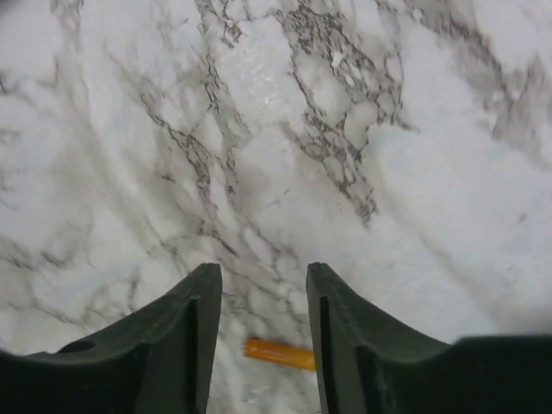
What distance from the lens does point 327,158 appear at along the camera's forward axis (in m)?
0.211

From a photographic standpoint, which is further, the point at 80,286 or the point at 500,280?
the point at 80,286

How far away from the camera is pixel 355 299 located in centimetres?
10.0

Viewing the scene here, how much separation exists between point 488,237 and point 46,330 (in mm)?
258

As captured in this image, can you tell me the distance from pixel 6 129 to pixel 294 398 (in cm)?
22.7

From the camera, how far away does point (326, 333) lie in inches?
3.61

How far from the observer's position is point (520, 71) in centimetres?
20.1

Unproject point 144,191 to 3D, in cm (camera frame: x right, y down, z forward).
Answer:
(-7.4, -0.9, 22.0)

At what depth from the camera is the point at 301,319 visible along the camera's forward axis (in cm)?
21.5

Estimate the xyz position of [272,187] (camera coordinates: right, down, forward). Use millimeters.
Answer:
(-2, -10, 214)

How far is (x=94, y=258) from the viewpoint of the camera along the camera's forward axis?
0.224m

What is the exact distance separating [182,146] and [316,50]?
8.9 cm

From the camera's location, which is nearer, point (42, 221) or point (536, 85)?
point (536, 85)

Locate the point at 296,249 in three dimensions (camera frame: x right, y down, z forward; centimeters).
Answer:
(1.1, 2.3, 21.4)

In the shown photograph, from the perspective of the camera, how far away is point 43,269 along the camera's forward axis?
22.7 centimetres

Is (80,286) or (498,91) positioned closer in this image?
(498,91)

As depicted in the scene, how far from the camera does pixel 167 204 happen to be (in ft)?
0.720

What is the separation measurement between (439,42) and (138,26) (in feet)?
0.534

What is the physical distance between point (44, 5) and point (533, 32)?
0.265 metres

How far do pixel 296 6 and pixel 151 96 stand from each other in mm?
93

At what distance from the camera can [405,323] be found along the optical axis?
0.689 feet
